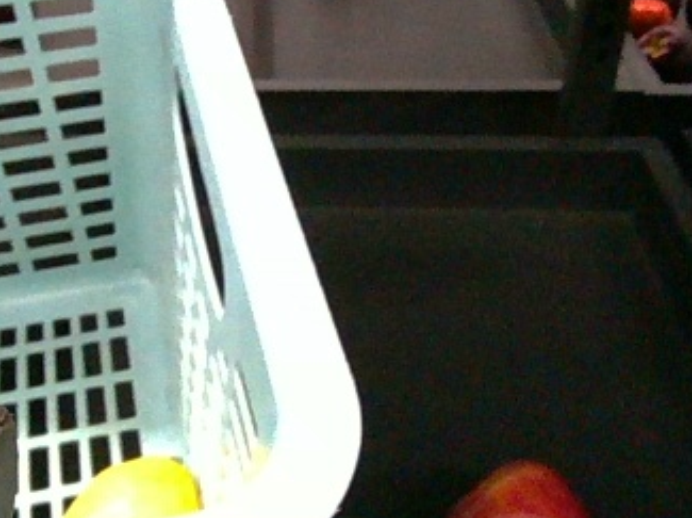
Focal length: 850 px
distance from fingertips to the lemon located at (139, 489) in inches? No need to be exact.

11 inches from the fingertips.

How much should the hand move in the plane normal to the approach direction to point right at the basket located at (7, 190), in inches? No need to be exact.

Shift 6 inches left and 4 inches down.

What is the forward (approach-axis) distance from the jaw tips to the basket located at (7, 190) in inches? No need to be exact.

The basket is 11 inches ahead.

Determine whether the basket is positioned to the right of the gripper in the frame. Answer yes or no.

no

